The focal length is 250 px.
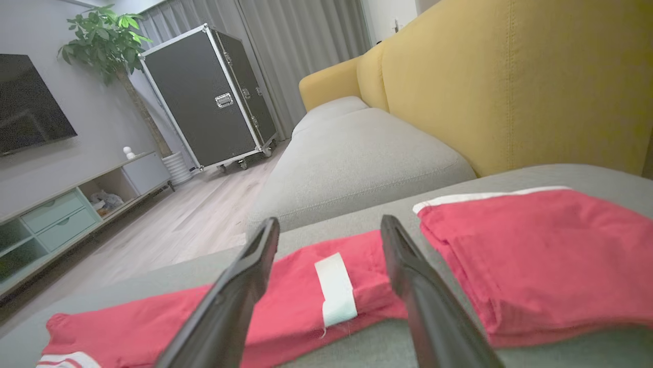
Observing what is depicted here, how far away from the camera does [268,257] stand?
97mm

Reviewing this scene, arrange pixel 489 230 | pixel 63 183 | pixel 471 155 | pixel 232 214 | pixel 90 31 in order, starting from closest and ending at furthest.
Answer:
pixel 489 230 → pixel 471 155 → pixel 232 214 → pixel 63 183 → pixel 90 31

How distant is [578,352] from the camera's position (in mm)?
147

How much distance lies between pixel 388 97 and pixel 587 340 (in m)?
1.437

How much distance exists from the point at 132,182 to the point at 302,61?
2.378 meters

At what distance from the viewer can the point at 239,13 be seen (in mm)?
2984

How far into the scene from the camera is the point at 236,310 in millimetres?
75

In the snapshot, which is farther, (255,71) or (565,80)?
(255,71)

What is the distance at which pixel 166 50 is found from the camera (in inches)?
86.03

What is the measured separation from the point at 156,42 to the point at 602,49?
4.212m

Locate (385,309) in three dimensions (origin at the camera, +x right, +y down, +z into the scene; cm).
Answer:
(4.5, 8.1, 19.5)

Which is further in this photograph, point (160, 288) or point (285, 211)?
point (285, 211)

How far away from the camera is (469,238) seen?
8.04 inches

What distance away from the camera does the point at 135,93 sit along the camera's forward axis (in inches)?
108.09

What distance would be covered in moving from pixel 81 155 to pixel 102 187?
33.7cm

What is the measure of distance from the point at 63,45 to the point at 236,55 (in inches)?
65.06

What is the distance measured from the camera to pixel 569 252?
6.91 inches

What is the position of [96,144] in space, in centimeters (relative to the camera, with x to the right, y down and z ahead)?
(-227.4, -59.0, 240.9)

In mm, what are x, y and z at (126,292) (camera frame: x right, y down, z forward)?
(-328, 143, 401)

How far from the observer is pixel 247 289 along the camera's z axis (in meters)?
0.082

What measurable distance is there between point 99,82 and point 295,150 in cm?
302.2

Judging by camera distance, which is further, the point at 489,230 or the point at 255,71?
the point at 255,71

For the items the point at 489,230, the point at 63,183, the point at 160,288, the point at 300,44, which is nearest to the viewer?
the point at 489,230
